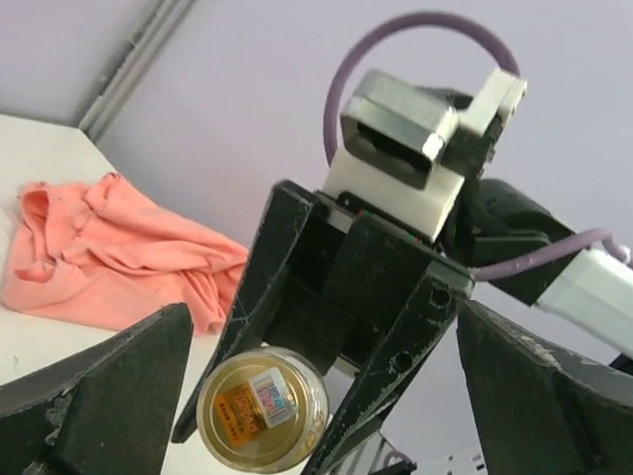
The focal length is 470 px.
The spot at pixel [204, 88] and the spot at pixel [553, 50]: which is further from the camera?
the spot at pixel [204, 88]
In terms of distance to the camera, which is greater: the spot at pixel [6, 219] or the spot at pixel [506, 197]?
the spot at pixel [6, 219]
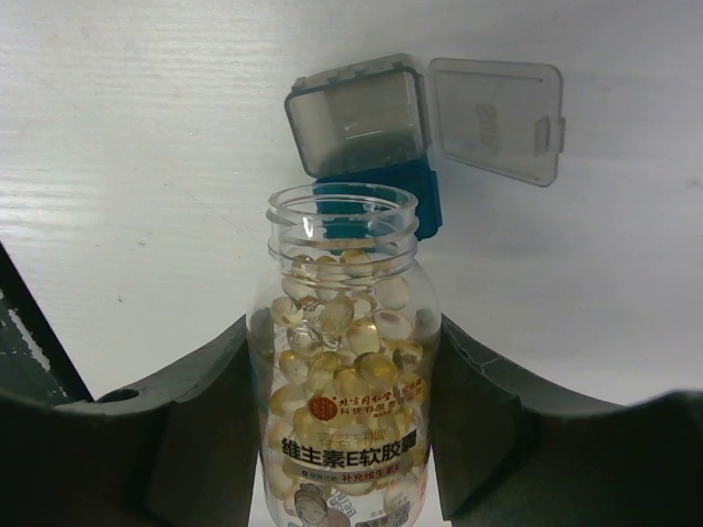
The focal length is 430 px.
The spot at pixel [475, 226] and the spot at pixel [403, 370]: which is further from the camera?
the spot at pixel [475, 226]
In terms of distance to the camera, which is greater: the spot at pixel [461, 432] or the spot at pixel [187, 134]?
the spot at pixel [187, 134]
